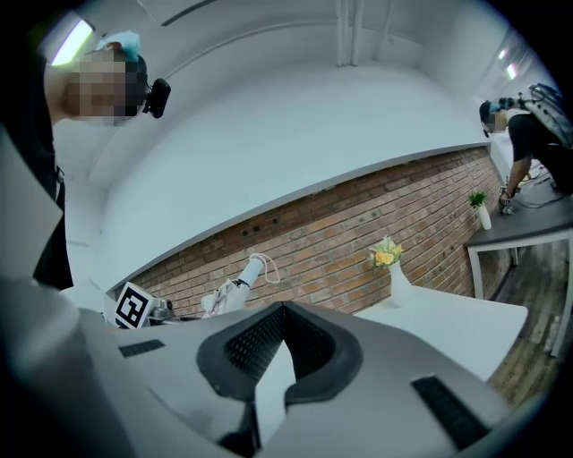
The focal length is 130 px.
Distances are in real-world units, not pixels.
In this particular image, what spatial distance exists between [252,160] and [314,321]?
0.775 m

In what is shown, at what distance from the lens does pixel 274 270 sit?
0.691 meters

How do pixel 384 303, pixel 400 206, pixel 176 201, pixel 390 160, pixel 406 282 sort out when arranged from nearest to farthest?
pixel 406 282 < pixel 384 303 < pixel 390 160 < pixel 400 206 < pixel 176 201

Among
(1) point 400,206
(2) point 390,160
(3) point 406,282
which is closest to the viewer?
(3) point 406,282

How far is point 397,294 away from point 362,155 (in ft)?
2.243

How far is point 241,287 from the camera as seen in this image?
24.9 cm

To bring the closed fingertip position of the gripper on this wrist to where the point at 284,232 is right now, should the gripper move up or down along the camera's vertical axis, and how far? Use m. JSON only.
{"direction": "up", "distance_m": 0.050}

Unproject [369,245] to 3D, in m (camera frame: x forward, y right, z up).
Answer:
(0.634, 0.426, -0.072)

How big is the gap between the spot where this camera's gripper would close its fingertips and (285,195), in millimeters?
558

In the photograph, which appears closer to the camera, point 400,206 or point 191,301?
point 400,206

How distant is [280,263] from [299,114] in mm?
919

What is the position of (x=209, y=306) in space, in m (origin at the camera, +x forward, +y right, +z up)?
(0.206, -0.140, -0.135)

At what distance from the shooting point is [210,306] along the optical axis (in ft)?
0.672

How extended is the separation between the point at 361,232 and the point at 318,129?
62.5cm

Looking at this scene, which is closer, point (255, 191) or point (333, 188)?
point (255, 191)

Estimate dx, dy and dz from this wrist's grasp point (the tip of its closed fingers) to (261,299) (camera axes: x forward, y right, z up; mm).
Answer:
(567, -126, -309)

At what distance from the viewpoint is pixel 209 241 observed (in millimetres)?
784

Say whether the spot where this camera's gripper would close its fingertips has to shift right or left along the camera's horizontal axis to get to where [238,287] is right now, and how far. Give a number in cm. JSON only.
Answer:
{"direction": "left", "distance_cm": 8.7}

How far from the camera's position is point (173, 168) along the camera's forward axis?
30.24 inches

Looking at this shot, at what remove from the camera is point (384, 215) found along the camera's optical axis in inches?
25.36

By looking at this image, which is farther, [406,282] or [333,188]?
[333,188]

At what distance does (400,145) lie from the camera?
0.562 metres

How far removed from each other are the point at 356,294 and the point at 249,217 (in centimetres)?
68.1

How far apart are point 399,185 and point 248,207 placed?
88.0 cm

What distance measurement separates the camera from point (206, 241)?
31.02 inches

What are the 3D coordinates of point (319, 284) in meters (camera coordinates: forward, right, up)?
(0.642, 0.162, -0.267)

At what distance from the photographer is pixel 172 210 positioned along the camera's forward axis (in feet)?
2.352
